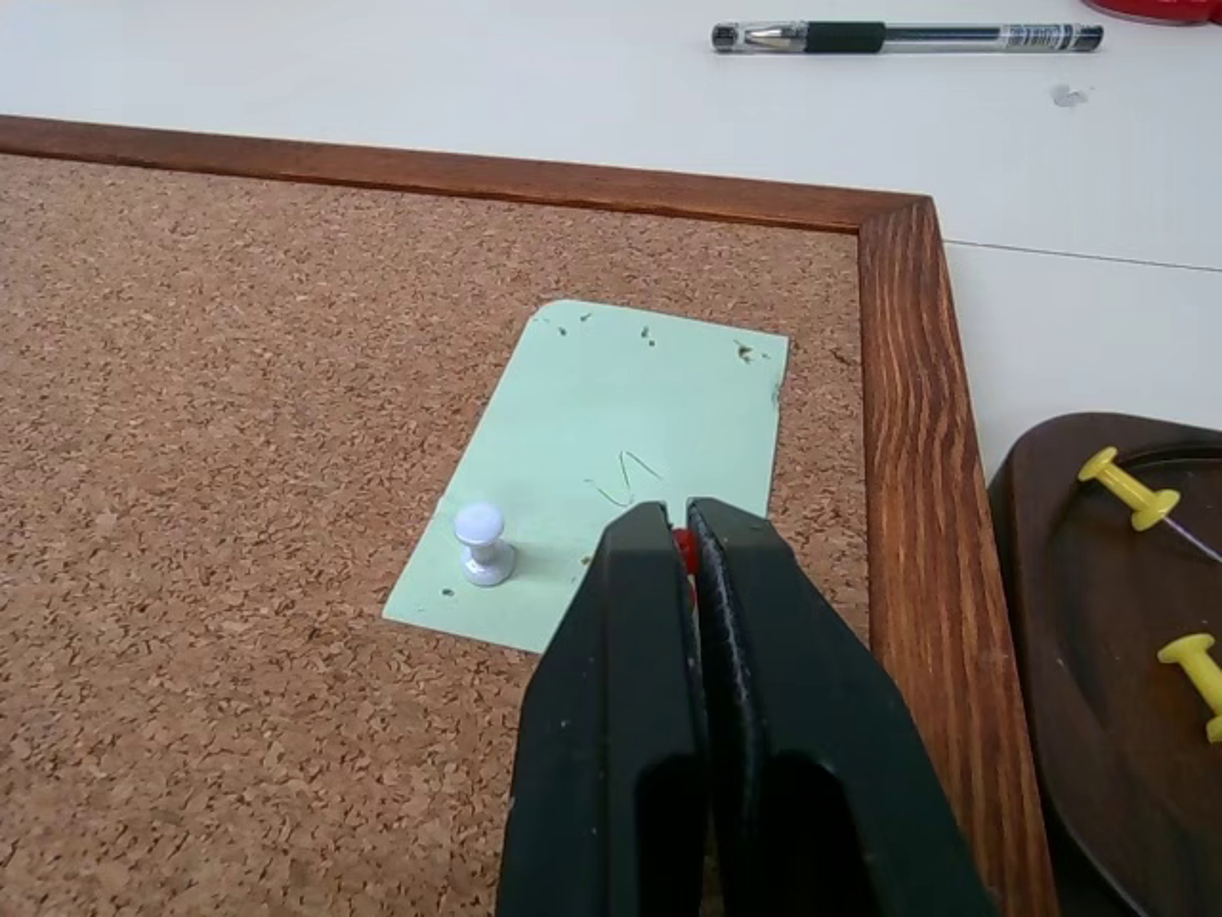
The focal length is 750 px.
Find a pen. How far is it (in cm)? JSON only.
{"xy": [732, 37], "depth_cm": 28.4}
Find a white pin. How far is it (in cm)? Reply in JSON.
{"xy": [489, 558], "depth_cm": 10.6}
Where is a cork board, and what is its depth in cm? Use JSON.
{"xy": [249, 367], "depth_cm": 14.2}
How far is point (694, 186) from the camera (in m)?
0.186
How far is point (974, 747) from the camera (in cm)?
9.1
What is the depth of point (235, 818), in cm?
8.7
